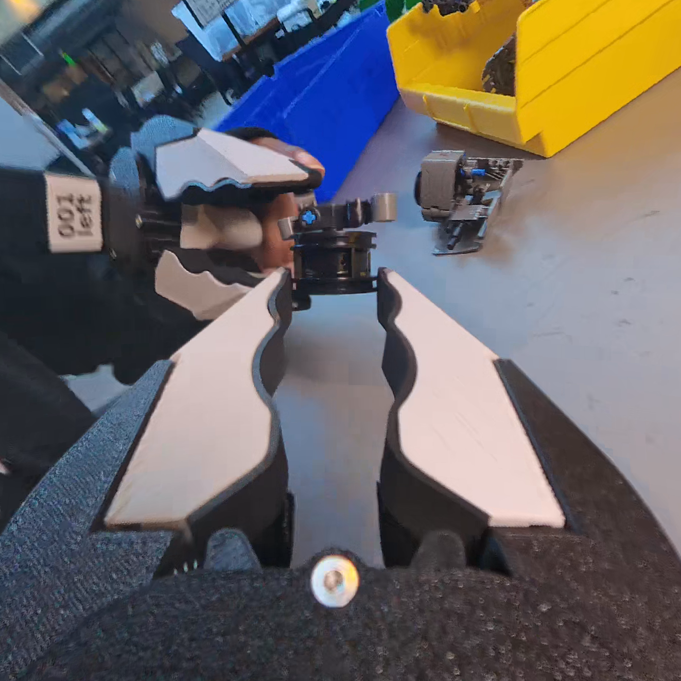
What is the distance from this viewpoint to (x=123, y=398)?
0.275 ft

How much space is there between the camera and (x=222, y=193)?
16.6cm

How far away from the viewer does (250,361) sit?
0.093 m

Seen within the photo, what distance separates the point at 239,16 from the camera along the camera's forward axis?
2377 millimetres

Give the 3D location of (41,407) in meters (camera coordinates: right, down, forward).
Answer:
(-0.207, 0.044, 0.291)

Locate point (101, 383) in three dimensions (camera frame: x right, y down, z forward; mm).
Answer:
(-262, 44, 458)

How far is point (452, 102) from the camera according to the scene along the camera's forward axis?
0.329m

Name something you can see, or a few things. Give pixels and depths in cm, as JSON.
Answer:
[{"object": "black-and-grey assembly", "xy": [332, 246], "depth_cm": 13.1}]

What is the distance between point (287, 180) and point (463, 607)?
0.130 metres

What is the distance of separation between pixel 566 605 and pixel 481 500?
16mm

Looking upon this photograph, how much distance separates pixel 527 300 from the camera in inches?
9.10

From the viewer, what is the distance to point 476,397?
0.279ft

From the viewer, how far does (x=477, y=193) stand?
29.6cm
